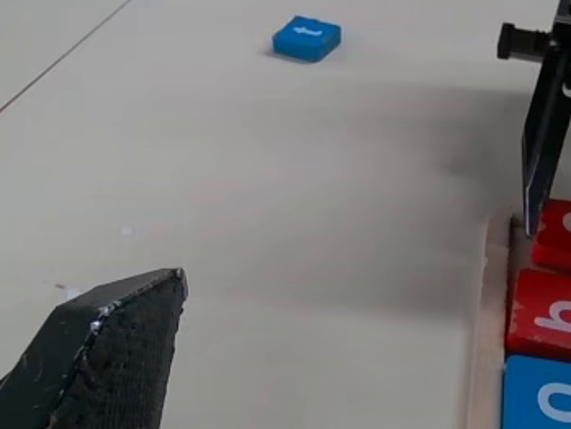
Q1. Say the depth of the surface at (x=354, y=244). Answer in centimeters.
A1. About 25 centimetres.

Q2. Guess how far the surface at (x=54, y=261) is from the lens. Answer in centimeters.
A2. I'd say 25 centimetres.

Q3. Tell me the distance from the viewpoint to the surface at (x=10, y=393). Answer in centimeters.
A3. Looks like 7 centimetres.

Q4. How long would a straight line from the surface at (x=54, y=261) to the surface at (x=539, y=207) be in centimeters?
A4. I'd say 18 centimetres.

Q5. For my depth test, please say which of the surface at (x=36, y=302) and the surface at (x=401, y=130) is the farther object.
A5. The surface at (x=401, y=130) is the more distant one.

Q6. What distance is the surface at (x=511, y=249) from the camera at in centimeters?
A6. 24 centimetres.

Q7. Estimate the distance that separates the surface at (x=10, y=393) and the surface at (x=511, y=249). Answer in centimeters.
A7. I'd say 21 centimetres.

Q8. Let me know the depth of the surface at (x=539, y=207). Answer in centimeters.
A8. 23 centimetres or so.

